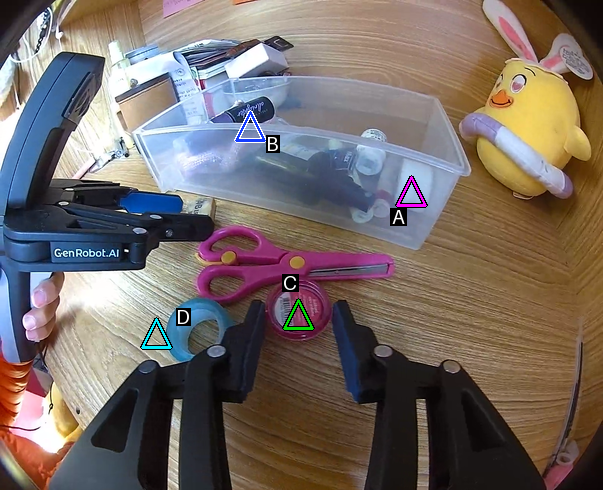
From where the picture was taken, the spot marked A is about 11.5 cm away.
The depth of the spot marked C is 12.0 cm.
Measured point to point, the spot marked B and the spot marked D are 14.2 cm apart.
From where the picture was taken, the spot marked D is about 12.5 cm away.
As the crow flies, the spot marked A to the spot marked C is 9.1 cm.
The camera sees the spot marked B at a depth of 12.2 cm.
